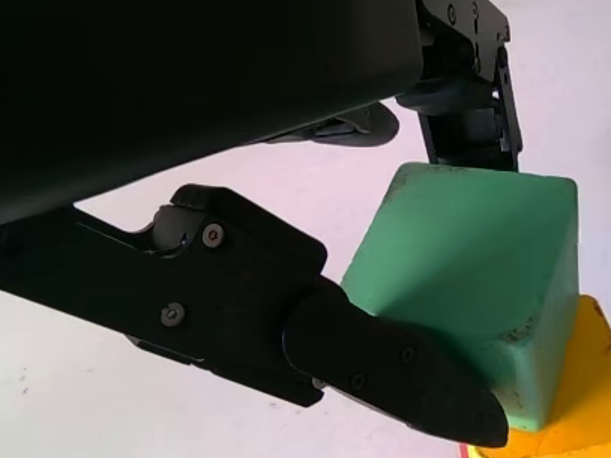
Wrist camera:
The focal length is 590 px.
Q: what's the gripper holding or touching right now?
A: it has a green block between its fingers.
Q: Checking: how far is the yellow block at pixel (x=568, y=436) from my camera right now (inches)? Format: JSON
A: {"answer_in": 6.0}
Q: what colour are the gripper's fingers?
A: they're black.
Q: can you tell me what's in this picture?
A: a black robot gripper has its fingers around a green block, with a yellow-orange object below it and a pale surface in the background.
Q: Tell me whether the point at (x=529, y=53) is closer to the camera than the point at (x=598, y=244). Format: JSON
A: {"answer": false}
